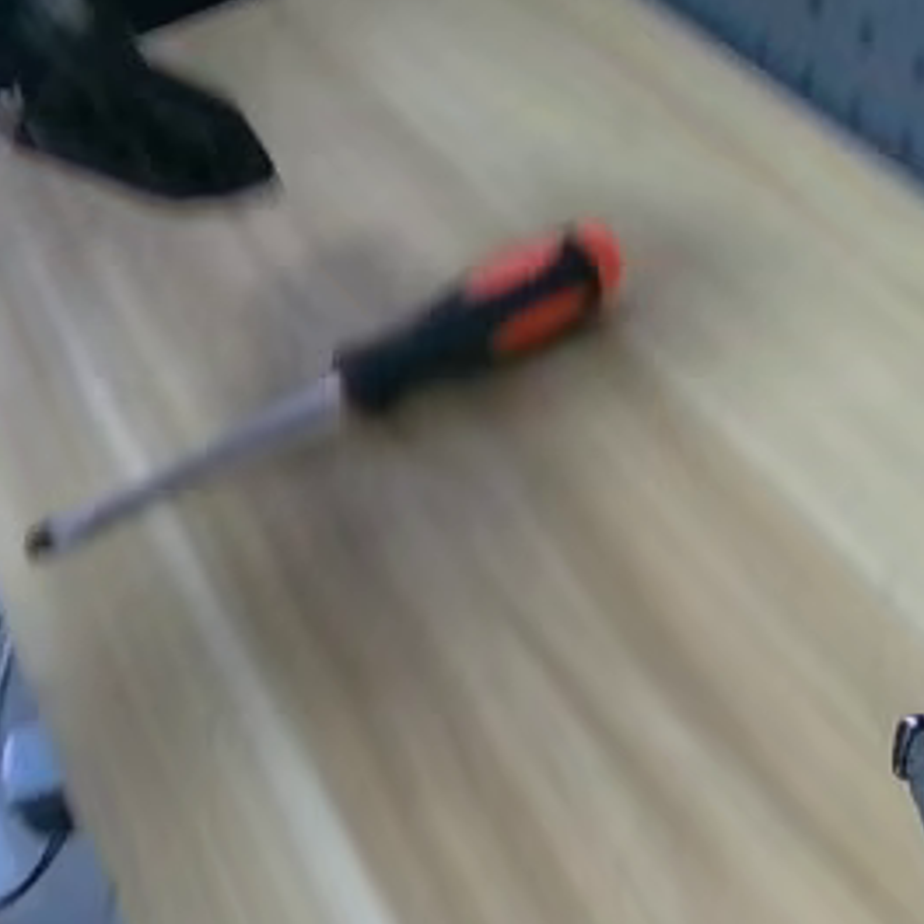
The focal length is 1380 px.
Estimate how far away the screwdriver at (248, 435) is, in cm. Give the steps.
Real size: about 18.2 cm
Endpoints: (24, 547), (619, 250)
Size in pixels = sqrt((619 - 24)^2 + (547 - 250)^2) = 665 px
Depth = focal length * real size / size in pixels = 1380 * 18.2 / 665 = 37.8 cm
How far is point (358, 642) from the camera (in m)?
0.333
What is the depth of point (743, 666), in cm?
30.8
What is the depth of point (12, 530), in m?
0.382
